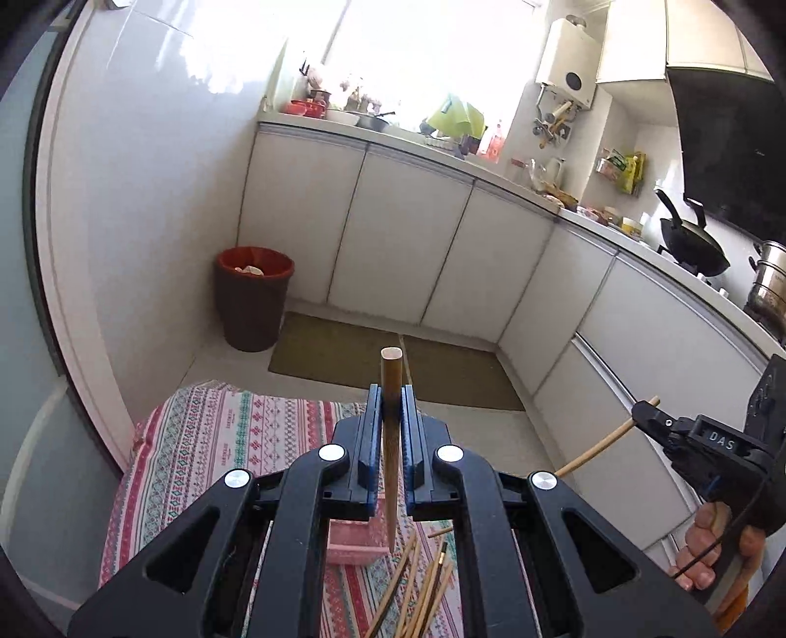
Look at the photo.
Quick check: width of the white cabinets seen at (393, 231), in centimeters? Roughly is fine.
40 centimeters.
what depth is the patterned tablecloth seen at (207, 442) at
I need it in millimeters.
387 millimeters.
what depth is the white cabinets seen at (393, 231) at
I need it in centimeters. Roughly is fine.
107 centimeters.
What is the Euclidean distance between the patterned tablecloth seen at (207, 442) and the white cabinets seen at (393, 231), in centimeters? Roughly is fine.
91 centimeters.
